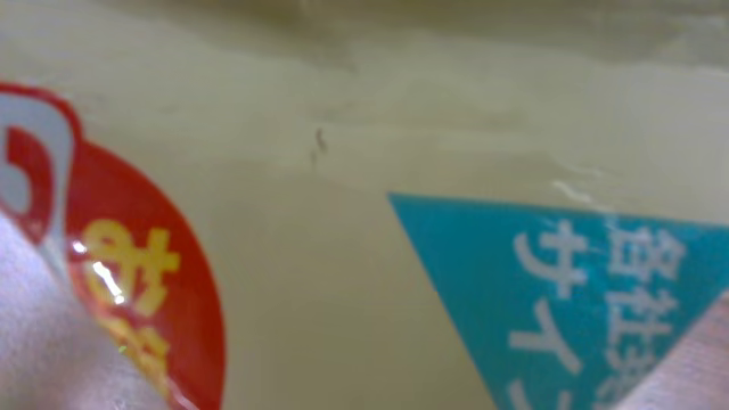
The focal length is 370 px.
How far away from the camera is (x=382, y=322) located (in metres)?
0.099

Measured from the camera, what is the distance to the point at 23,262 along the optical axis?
17.3 cm
